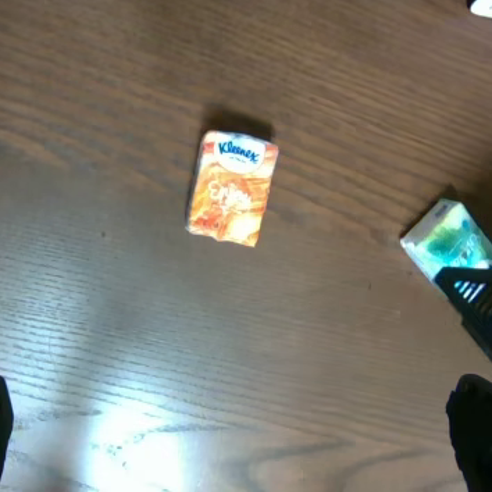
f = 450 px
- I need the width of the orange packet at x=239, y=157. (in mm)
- Approx. 52 millimetres.
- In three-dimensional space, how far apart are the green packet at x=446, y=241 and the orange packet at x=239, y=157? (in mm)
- Approx. 179 millimetres.
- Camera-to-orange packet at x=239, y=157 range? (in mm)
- Approx. 311 millimetres.
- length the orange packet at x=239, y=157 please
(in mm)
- Approx. 75 millimetres.
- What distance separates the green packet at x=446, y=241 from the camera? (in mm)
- Approx. 354 millimetres.
